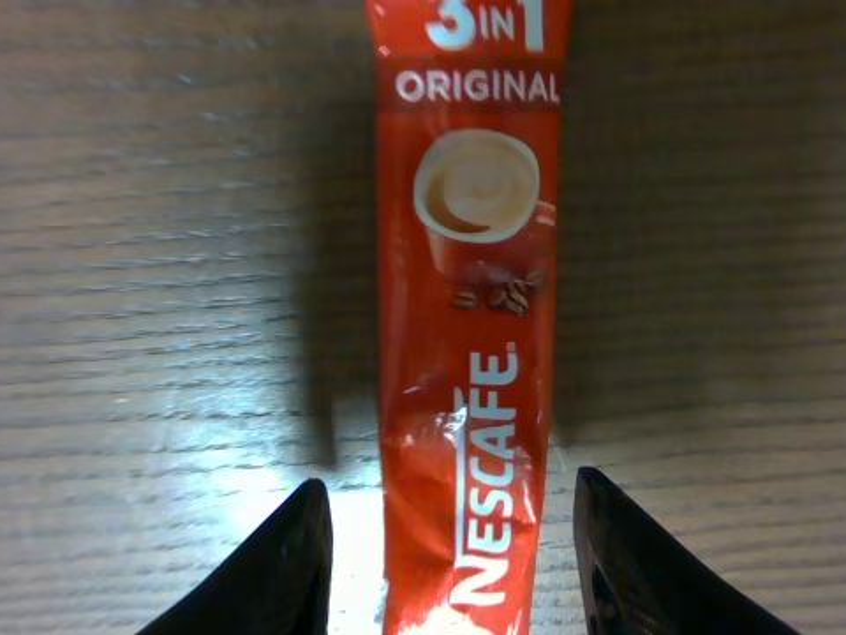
Q1. how far to the red packet at x=469, y=52 from the fingertips
Give it in millimeters. Digits only.
A1. 73

